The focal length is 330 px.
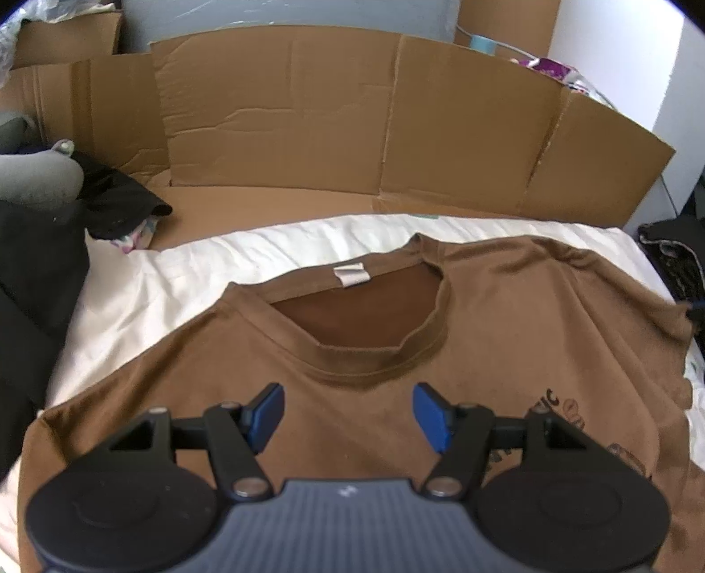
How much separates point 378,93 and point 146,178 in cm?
35.5

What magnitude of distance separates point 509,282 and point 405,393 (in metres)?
0.172

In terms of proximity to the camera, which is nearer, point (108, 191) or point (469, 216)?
point (108, 191)

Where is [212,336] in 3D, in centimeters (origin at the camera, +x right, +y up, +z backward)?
(-10.3, -3.5, -22.6)

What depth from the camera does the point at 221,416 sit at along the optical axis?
88mm

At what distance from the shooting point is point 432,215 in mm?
392

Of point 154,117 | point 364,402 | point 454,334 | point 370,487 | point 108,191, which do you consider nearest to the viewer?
point 370,487

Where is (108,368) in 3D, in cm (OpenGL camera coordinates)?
(-18.5, -5.8, -19.5)

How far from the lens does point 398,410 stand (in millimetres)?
209

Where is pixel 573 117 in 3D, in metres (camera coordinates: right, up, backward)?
(0.284, 0.226, -0.316)

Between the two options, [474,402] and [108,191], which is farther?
[108,191]

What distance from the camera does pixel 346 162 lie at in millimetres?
420

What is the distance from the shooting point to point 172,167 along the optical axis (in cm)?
41.7

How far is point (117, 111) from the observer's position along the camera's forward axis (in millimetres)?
323

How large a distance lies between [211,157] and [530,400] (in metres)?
0.474

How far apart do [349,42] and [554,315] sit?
0.373m

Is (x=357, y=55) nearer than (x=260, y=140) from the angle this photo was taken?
Yes

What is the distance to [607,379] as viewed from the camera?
23.3cm

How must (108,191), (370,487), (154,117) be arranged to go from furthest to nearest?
1. (154,117)
2. (108,191)
3. (370,487)

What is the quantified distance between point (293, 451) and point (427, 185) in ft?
1.227

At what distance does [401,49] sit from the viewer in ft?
1.016

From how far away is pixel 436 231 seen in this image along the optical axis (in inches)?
14.39

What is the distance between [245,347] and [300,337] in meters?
0.042
